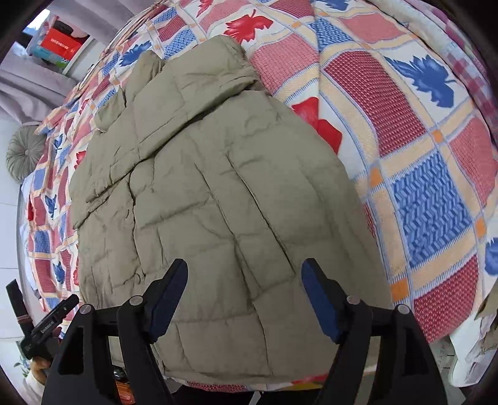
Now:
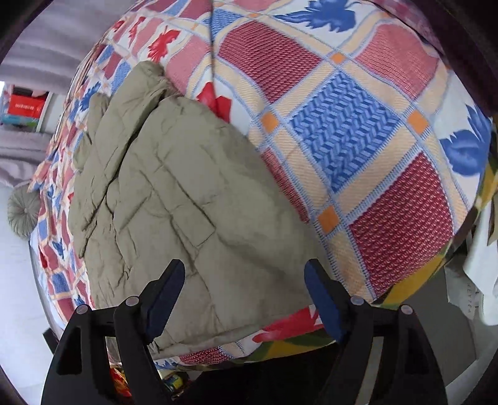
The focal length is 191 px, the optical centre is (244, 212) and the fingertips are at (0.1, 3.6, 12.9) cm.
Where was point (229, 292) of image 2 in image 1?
[293, 341]
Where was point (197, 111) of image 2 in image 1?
[305, 127]
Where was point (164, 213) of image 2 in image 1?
[225, 233]
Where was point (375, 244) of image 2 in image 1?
[427, 318]
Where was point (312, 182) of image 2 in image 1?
[396, 252]
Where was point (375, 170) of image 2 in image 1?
[445, 260]
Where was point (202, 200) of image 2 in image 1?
[288, 238]
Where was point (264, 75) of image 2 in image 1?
[381, 124]
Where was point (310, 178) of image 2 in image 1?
[395, 247]
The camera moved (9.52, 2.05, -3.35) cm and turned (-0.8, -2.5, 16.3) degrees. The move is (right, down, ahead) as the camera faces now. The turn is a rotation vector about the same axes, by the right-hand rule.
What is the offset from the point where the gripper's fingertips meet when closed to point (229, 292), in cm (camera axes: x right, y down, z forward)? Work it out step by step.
In image 1: (293, 341)
Lens distortion: too large to triangulate
Depth ≈ 17.2 cm
Right of the camera ≈ -1.4 cm
Down from the camera ≈ 7.6 cm
From the fingertips = (right, down, depth) − fingertips = (-1.4, 7.6, 17.2) − (0.1, 3.6, 12.9) = (-1.5, 4.0, 4.3) cm
If I closed now, would that point be between the fingertips? no
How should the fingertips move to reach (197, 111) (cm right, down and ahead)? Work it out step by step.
In image 1: (305, 127)
Lens distortion: too large to triangulate
Depth ≈ 19.6 cm
Right of the camera ≈ -5.4 cm
Down from the camera ≈ -11.8 cm
From the fingertips = (right, down, depth) − fingertips = (-5.4, -11.8, 19.6) − (0.1, 3.6, 12.9) = (-5.5, -15.4, 6.7) cm
If I closed now, would that point be between the fingertips? no
